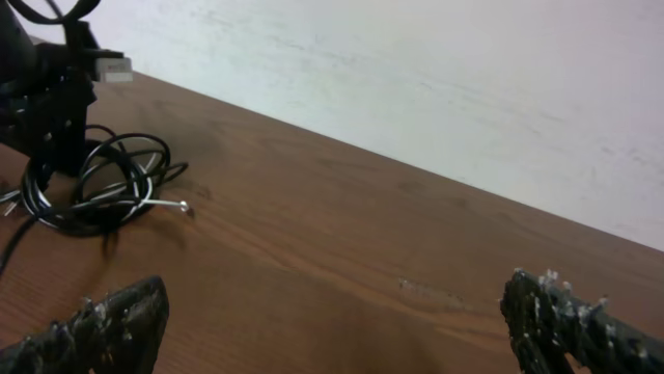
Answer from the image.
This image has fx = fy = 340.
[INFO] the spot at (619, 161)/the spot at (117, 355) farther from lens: spot at (619, 161)
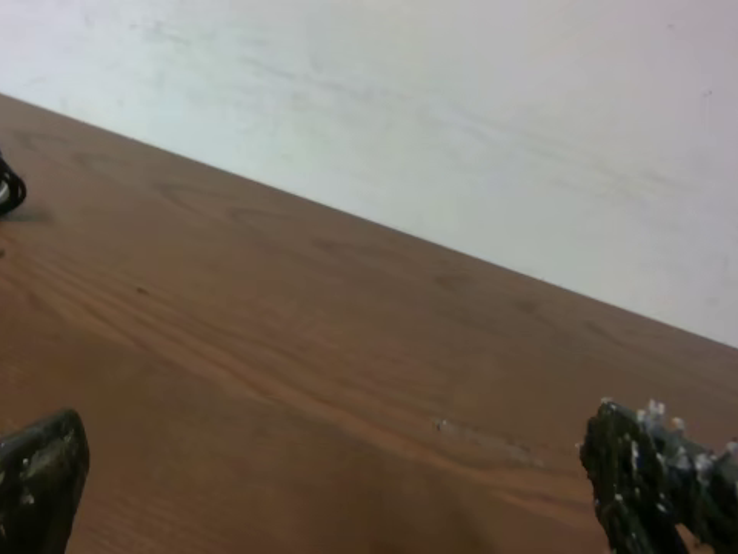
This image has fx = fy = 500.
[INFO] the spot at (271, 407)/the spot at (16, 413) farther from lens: spot at (271, 407)
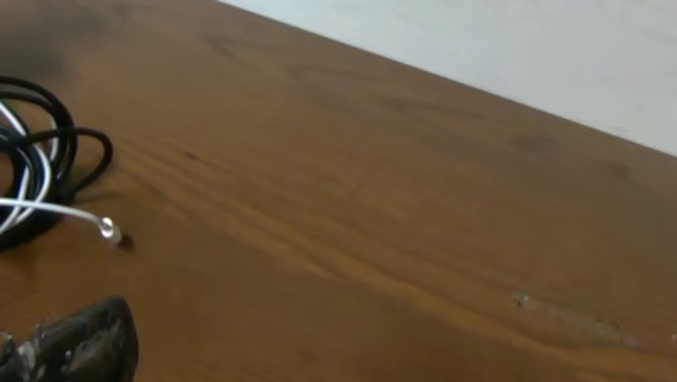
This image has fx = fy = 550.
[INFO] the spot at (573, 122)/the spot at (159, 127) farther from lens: spot at (573, 122)
